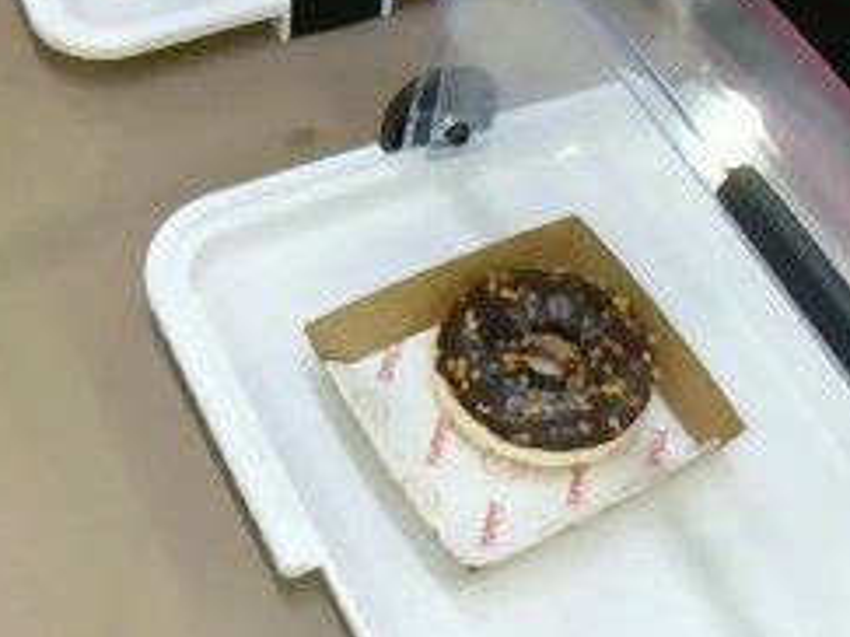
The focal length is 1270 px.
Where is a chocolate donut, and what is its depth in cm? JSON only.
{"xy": [543, 362], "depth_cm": 52.6}
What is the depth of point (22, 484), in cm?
49.4
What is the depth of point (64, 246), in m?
0.553
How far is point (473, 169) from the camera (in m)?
0.591
